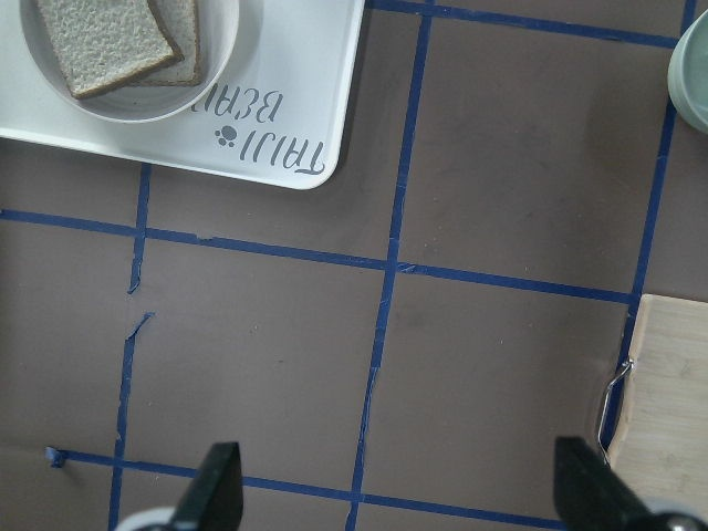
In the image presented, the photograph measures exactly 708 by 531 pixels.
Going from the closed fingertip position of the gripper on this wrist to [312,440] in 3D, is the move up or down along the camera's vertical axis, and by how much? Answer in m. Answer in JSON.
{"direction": "down", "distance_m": 0.117}

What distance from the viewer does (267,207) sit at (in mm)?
492

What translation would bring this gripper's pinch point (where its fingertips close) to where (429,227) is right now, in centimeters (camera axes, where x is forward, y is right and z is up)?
(33.1, 5.9, 9.6)

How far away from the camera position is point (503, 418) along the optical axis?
509mm

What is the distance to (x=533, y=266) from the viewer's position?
19.40 inches

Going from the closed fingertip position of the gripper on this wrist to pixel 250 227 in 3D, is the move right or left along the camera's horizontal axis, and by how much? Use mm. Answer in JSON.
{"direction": "left", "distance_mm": 113}

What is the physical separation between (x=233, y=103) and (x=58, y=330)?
0.282 m

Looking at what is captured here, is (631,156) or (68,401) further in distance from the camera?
(68,401)

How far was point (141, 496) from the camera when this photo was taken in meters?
0.527

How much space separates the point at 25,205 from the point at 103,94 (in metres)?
0.132

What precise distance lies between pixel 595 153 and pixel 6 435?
0.647 m

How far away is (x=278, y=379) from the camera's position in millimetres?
510

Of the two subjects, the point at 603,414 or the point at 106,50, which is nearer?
the point at 106,50

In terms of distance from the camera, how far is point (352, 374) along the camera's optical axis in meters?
0.508

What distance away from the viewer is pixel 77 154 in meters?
0.493

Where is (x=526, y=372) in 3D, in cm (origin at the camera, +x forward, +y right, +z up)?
(50.4, 16.7, -10.3)

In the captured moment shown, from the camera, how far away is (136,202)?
493 mm

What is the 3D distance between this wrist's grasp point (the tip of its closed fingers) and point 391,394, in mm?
356

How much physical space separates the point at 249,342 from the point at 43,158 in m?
0.265

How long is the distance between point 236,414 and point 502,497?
28.1cm

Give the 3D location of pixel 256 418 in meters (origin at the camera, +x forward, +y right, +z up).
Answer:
(0.515, -0.099, -0.152)

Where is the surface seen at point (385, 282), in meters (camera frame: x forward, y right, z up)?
(0.498, 0.029, -0.015)

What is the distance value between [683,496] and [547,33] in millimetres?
463

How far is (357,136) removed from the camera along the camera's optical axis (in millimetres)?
484
